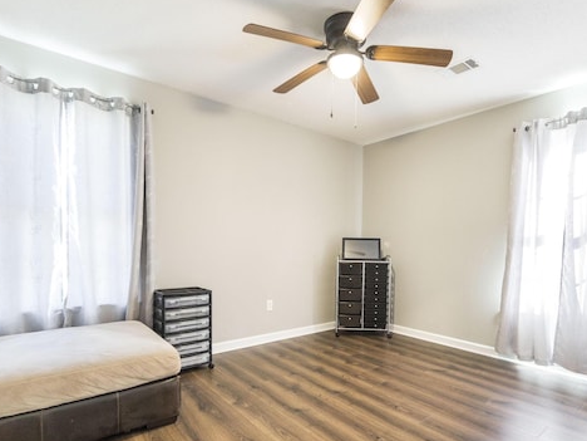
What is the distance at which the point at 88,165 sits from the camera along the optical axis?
292 cm

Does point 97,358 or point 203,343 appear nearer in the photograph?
point 97,358

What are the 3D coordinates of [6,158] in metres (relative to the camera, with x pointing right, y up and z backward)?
(-2.04, 0.44, -2.61)

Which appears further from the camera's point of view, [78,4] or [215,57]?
[215,57]

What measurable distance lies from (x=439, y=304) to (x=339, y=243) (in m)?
1.59

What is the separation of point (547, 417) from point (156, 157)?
384 cm

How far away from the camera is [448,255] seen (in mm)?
3820

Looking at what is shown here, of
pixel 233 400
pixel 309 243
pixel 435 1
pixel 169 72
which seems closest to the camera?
pixel 435 1

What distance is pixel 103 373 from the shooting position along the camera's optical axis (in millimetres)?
2050

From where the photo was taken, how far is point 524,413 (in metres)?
2.18

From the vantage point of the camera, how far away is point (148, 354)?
87.4 inches

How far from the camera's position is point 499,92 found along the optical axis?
10.1 feet

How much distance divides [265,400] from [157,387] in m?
0.78

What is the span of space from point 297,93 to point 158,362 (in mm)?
2636

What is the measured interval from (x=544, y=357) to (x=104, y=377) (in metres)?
3.55

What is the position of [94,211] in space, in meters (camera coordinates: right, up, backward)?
(-1.63, 0.07, -2.93)

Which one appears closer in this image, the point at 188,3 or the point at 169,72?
the point at 188,3

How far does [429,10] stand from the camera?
205cm

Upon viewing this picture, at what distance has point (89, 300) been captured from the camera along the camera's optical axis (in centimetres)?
286

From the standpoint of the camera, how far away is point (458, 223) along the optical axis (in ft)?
12.3

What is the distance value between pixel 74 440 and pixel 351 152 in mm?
4311

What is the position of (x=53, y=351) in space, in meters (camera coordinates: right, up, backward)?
(-1.46, -0.81, -2.16)

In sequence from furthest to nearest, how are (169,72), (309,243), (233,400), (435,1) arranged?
(309,243), (169,72), (233,400), (435,1)
